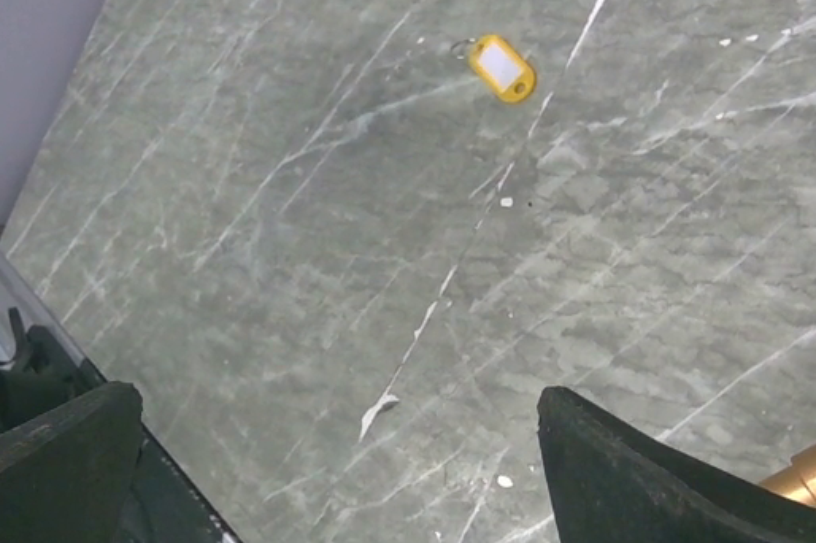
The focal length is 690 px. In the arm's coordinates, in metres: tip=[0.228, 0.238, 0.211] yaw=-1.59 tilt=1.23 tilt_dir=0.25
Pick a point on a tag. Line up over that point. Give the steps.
Tag: pixel (504, 70)
Spot straight below the gripper: (624, 450)
Offset right in the image: about -0.042 m
Offset up in the image: about 0.205 m
Image right, in the arm's axes = (cos(yaw), sin(yaw)) = (cos(-1.59), sin(-1.59)) = (-0.019, -1.000)
Image up, in the arm's axes = (-sin(yaw), cos(yaw)) = (1.000, -0.019)
Move = offset right * image right + offset up * image up = -0.042 * (-0.019, -1.000) + 0.205 * (1.000, -0.019) = (0.206, 0.038) m
Target = tip + move = (0.228, 0.238) + (0.206, 0.038) = (0.434, 0.276) m
Distance to move = sqrt(0.206^2 + 0.038^2) = 0.209 m
Already lined up (within 0.02 m)? 0.209 >= 0.02, so no
